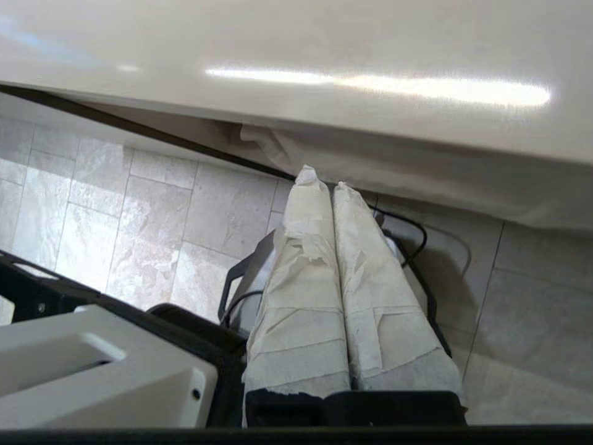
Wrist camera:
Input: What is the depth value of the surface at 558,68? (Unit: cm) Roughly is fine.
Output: Roughly 18 centimeters from the viewpoint.
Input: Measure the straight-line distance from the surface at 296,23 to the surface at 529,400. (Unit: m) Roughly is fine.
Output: I'd say 1.11 meters.
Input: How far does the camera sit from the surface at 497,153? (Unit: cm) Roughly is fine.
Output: The camera is 20 centimeters from the surface at 497,153.
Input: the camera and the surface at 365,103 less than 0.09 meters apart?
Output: No.
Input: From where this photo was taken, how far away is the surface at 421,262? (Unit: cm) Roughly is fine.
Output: Looks like 110 centimeters.
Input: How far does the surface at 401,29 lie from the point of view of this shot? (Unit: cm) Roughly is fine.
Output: I'd say 22 centimeters.
